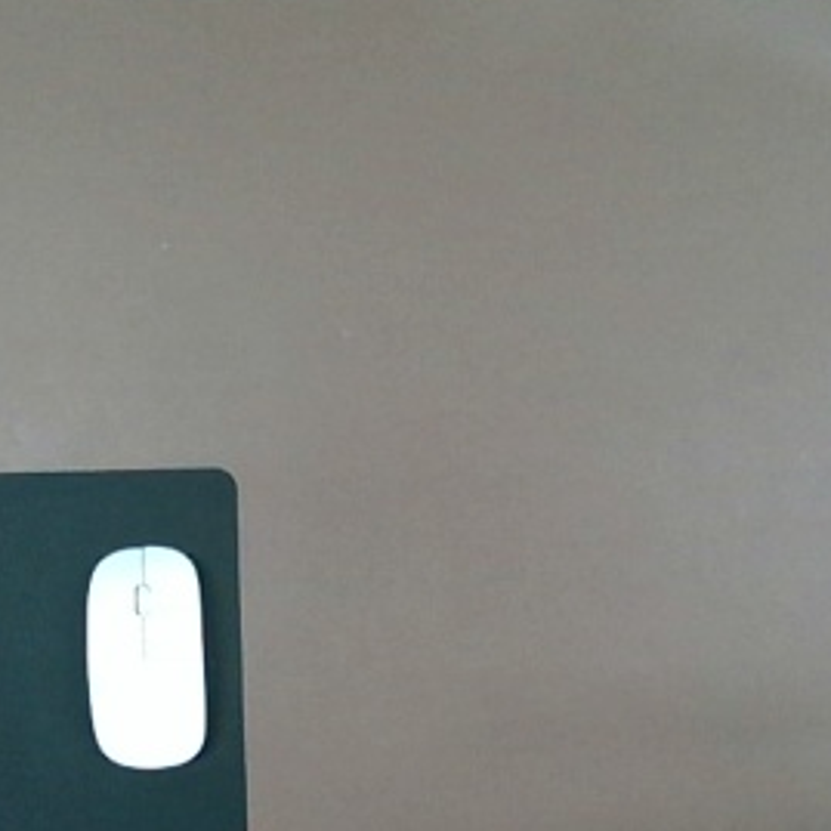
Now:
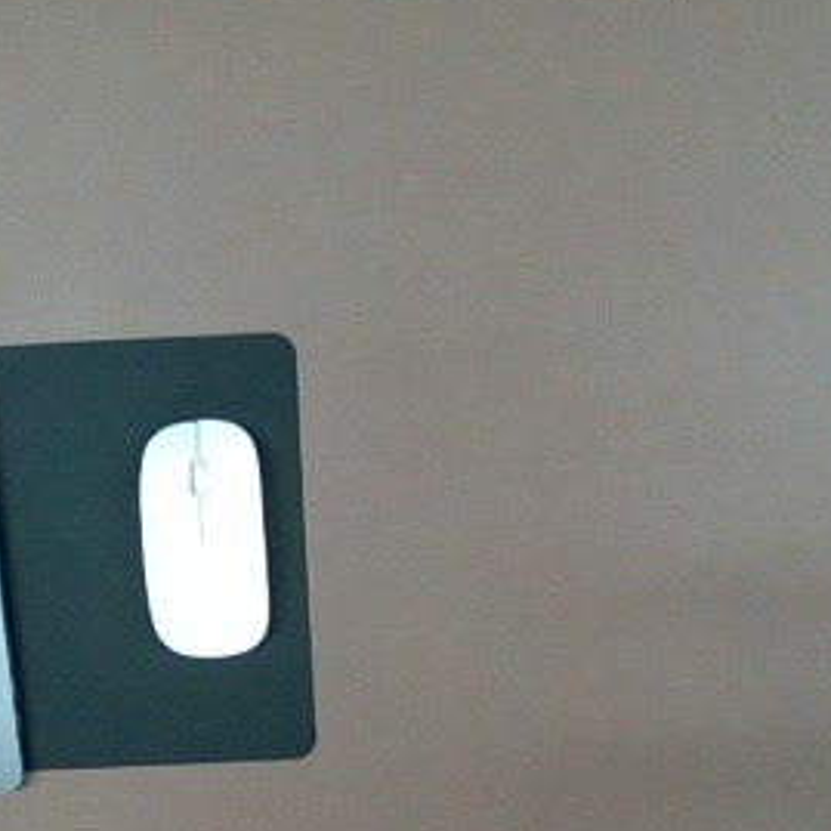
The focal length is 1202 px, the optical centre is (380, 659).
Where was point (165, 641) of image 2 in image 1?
[106, 752]
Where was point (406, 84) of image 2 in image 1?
[342, 250]
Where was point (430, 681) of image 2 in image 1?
[358, 793]
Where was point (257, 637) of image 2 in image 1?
[194, 750]
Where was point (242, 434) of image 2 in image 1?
[184, 559]
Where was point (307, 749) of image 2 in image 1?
out of view
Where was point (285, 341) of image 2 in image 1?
[227, 476]
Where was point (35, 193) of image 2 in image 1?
[0, 336]
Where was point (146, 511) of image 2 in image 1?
[92, 630]
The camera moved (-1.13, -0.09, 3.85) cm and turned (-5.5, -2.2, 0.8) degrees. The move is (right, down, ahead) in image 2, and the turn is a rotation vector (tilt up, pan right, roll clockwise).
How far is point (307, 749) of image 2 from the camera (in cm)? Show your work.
In image 1: out of view, so can't triangulate
Depth by eye: about 60.1 cm
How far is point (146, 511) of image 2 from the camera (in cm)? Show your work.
In image 1: (92, 630)
Lens distortion: small
Without the rotation = (92, 630) rotated by (5.5, 2.2, -0.8) degrees = (137, 518)
Parallax in x = 137 - 146 = -9 px, too small to triangulate
Depth by eye: about 57.7 cm
